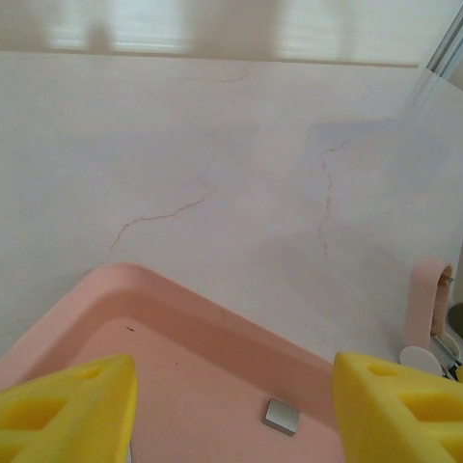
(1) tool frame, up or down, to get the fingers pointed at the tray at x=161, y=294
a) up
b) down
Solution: b
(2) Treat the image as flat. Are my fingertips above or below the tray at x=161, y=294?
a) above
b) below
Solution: b
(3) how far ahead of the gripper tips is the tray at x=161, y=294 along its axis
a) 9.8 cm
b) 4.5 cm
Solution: a
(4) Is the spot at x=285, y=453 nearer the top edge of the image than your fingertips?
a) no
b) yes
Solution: a
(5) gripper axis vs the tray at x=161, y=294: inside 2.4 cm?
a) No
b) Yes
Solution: a
